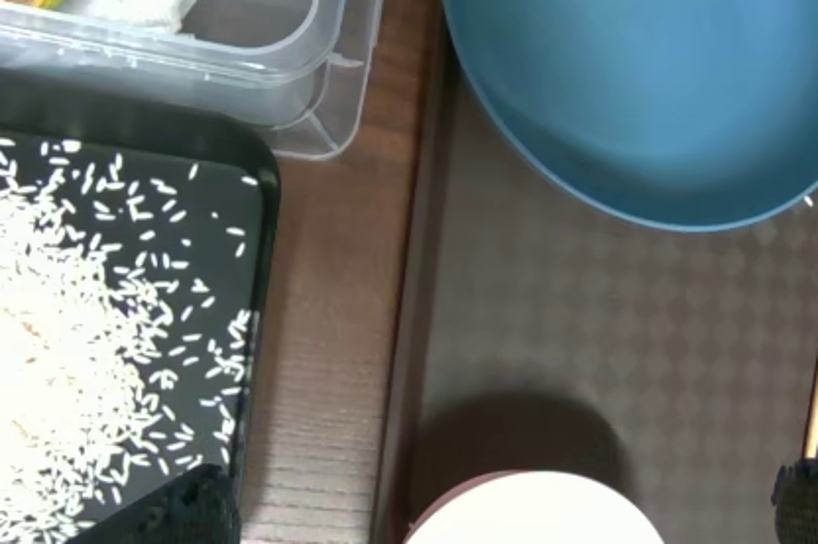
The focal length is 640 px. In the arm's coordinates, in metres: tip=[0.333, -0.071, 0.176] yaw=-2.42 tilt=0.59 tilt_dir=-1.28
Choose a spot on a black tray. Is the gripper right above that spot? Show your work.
Black tray: pixel (164, 138)
Going straight down, the gripper lands at: (383, 381)
Offset right in the picture ~ -0.088 m
Offset up in the picture ~ 0.096 m
Picture right, in the arm's axes = (cos(yaw), sin(yaw)) = (cos(-2.42), sin(-2.42)) = (-0.751, -0.661)
Picture up, in the arm's axes = (-sin(yaw), cos(yaw)) = (0.661, -0.751)
Move = offset right * picture right + offset up * picture up = -0.088 * (-0.751, -0.661) + 0.096 * (0.661, -0.751) = (0.130, -0.014) m
Goal = tip + move = (0.333, -0.071) + (0.130, -0.014) = (0.463, -0.085) m
Distance to move = sqrt(0.130**2 + (-0.014)**2) = 0.131 m
Lined up (within 0.02 m)? 0.131 >= 0.02, so no
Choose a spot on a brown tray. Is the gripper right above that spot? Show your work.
Brown tray: pixel (604, 358)
Going straight down, the gripper lands at: (383, 381)
Offset right in the picture ~ 0.101 m
Offset up in the picture ~ 0.009 m
Picture right, in the arm's axes = (cos(yaw), sin(yaw)) = (cos(-2.42), sin(-2.42)) = (-0.751, -0.661)
Picture up, in the arm's axes = (-sin(yaw), cos(yaw)) = (0.661, -0.751)
Move = offset right * picture right + offset up * picture up = 0.101 * (-0.751, -0.661) + 0.009 * (0.661, -0.751) = (-0.070, -0.074) m
Goal = tip + move = (0.333, -0.071) + (-0.070, -0.074) = (0.263, -0.145) m
Distance to move = sqrt((-0.070)**2 + (-0.074)**2) = 0.102 m
Lined up (within 0.02 m)? 0.102 >= 0.02, so no
